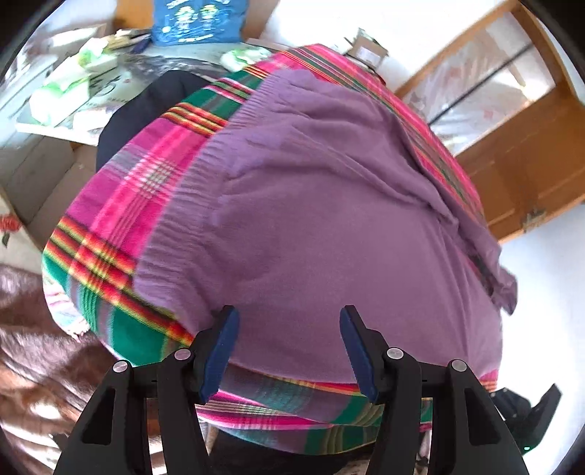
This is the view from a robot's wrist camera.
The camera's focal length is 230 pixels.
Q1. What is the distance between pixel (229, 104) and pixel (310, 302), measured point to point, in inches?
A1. Approx. 7.6 in.

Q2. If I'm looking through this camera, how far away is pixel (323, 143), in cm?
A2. Approx. 18.2 cm.

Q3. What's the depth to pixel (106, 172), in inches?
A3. Approx. 4.3 in.

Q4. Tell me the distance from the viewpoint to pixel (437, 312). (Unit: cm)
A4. Approx. 20.4 cm.

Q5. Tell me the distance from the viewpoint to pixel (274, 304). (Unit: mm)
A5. Approx. 128 mm.

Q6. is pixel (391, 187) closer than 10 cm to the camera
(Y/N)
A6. N.

